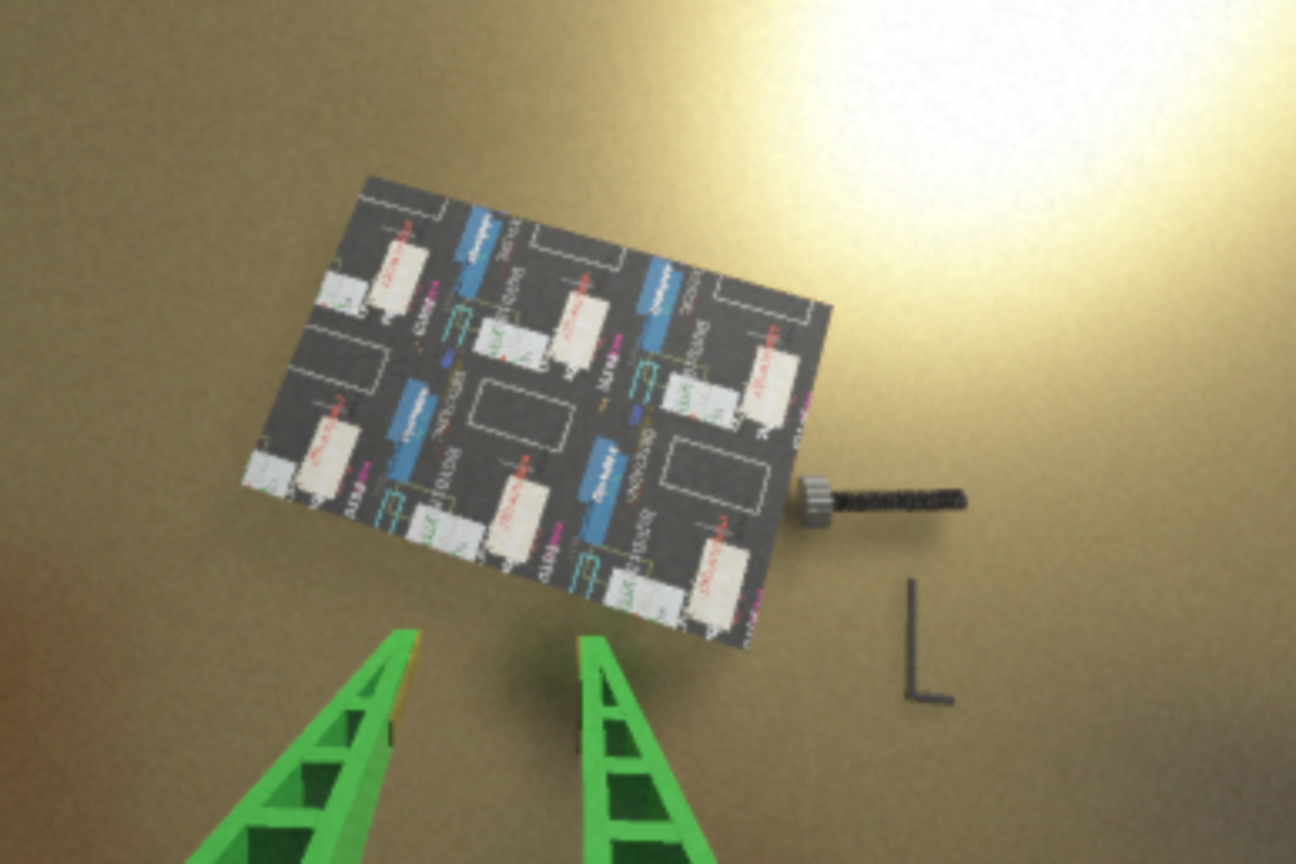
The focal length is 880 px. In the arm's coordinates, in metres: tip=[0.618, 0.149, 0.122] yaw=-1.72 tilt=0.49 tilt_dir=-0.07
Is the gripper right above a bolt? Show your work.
Bolt: pixel (869, 500)
Spot straight below the gripper: (553, 618)
Error right in the image ~ 0.111 m
Error up in the image ~ 0.044 m
Image right, in the arm's axes = (cos(yaw), sin(yaw)) = (cos(-1.72), sin(-1.72)) = (-0.149, -0.989)
Image up, in the arm's axes = (-sin(yaw), cos(yaw)) = (0.989, -0.149)
Move = error right * image right + error up * image up = 0.111 * (-0.149, -0.989) + 0.044 * (0.989, -0.149) = (0.027, -0.116) m
New position = tip + move = (0.618, 0.149) + (0.027, -0.116) = (0.645, 0.033) m
Length of the move = sqrt(0.027**2 + (-0.116)**2) = 0.119 m
Lined up (within 0.02 m)? 0.119 >= 0.02, so no
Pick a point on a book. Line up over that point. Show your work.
Book: pixel (547, 406)
Spot straight below the gripper: (553, 618)
Error right in the image ~ -0.003 m
Error up in the image ~ 0.073 m
Image right, in the arm's axes = (cos(yaw), sin(yaw)) = (cos(-1.72), sin(-1.72)) = (-0.149, -0.989)
Image up, in the arm's axes = (-sin(yaw), cos(yaw)) = (0.989, -0.149)
Move = error right * image right + error up * image up = -0.003 * (-0.149, -0.989) + 0.073 * (0.989, -0.149) = (0.073, -0.008) m
New position = tip + move = (0.618, 0.149) + (0.073, -0.008) = (0.691, 0.141) m
Length of the move = sqrt(0.073**2 + (-0.008)**2) = 0.073 m
Lined up to begin with (within 0.02 m)? 0.073 >= 0.02, so no
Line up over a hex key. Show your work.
Hex key: pixel (912, 654)
Spot straight below the gripper: (553, 618)
Error right in the image ~ 0.125 m
Error up in the image ~ -0.008 m
Image right, in the arm's axes = (cos(yaw), sin(yaw)) = (cos(-1.72), sin(-1.72)) = (-0.149, -0.989)
Image up, in the arm's axes = (-sin(yaw), cos(yaw)) = (0.989, -0.149)
Move = error right * image right + error up * image up = 0.125 * (-0.149, -0.989) + (-0.008) * (0.989, -0.149) = (-0.027, -0.122) m
New position = tip + move = (0.618, 0.149) + (-0.027, -0.122) = (0.591, 0.027) m
Length of the move = sqrt((-0.027)**2 + (-0.122)**2) = 0.125 m
Lined up to begin with (within 0.02 m)? 0.125 >= 0.02, so no
